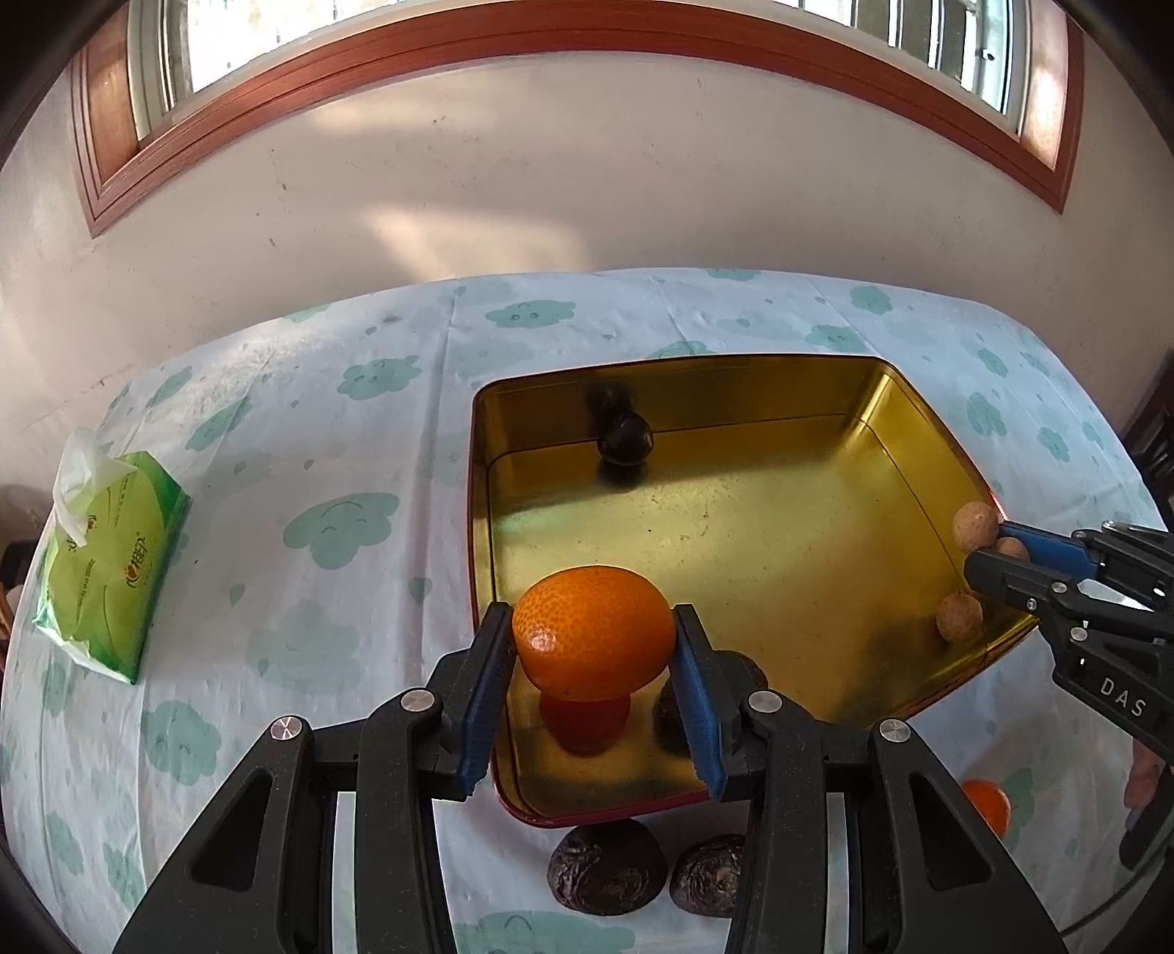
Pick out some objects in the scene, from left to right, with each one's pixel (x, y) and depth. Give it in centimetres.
dark brown dried fruit: [618, 867]; 10.3 cm
dark brown dried fruit: [669, 732]; 15.0 cm
gold metal tray: [804, 507]; 21.4 cm

